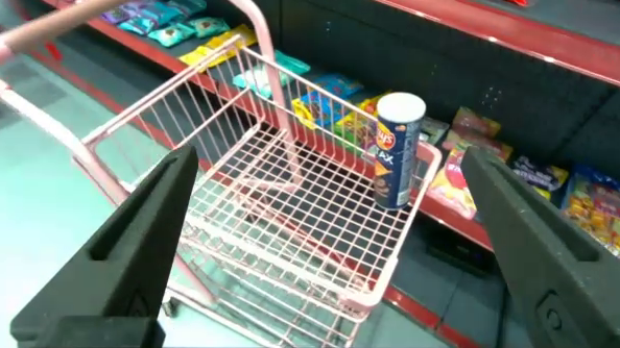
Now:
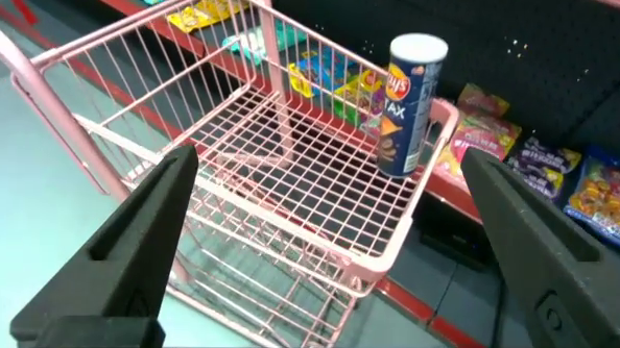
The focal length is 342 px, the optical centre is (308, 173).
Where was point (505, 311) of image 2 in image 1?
[508, 314]
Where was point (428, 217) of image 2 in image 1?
[433, 229]
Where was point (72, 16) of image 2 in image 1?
[92, 49]
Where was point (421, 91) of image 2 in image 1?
[404, 143]
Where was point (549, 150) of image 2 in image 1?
[538, 168]
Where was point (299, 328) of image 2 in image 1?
[315, 338]
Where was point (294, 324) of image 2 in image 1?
[311, 335]
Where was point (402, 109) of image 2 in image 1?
[390, 157]
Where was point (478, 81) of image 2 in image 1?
[470, 105]
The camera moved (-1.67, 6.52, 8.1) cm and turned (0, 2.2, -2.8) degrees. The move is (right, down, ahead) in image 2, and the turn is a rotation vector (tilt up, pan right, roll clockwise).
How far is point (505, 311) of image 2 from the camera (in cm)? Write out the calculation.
Same point in image 1: (508, 314)
Lens distortion: small
Corrected for the turn = (508, 314) rotated by (0, -2.2, 2.8) degrees = (484, 320)
Shift in x = 484 − 505 = -21 px
Pixels from centre = 484 − 308 = 176 px
Depth = (focal length × move right − pixels from centre × move ahead) / shift = (342 × (-1.67) − 176 × 8.1) / (-21) = (-571.14 − 1425.6) / (-21) = -1996.74 / (-21) = 95.1 cm
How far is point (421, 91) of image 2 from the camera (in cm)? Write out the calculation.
Same point in image 1: (404, 143)
Lens distortion: small
Corrected for the turn = (404, 143) rotated by (0, -2.2, 2.8) degrees = (391, 148)
Shift in y = 148 − 91 = 57 px
Pixels from centre = 148 − 173 = -25 px
Depth = (focal length × move down − pixels from centre × move ahead) / shift = (342 × 6.52 − (-25) × 8.1) / 57 = (2229.84 − (-202.5)) / 57 = 2432.34 / 57 = 42.7 cm
